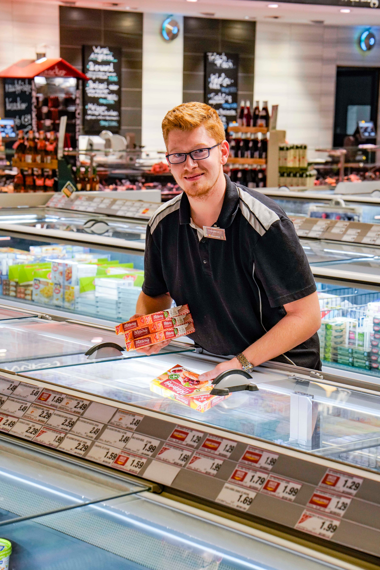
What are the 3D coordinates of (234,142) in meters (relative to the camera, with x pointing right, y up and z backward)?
(0.44, 1.42, -6.93)

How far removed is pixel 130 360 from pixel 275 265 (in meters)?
0.41

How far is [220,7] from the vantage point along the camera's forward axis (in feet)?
33.8

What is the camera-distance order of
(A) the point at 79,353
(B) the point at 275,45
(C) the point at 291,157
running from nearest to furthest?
(A) the point at 79,353
(C) the point at 291,157
(B) the point at 275,45

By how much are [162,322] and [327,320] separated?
1456 millimetres

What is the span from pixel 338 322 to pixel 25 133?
7.87 meters

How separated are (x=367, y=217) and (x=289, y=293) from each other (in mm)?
4170

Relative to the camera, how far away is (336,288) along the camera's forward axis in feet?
10.1

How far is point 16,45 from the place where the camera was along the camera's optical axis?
1059cm

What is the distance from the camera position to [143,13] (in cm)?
1136

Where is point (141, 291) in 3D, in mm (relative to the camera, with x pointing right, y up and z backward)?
(-160, -20, -2305)

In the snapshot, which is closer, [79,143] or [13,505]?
[13,505]

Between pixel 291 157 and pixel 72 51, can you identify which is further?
pixel 72 51

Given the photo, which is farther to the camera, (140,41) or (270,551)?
(140,41)

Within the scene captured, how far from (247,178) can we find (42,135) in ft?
6.94

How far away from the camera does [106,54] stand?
11109 millimetres

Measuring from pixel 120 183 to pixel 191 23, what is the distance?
6247 mm

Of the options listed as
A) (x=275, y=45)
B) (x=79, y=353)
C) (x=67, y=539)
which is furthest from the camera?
(x=275, y=45)

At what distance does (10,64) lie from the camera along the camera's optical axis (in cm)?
1063

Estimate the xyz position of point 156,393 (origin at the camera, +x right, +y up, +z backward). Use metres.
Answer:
(-0.06, -0.21, -1.37)

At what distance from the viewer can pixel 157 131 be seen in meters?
12.0

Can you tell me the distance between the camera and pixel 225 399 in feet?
4.33

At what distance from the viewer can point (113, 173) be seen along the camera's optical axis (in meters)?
6.51
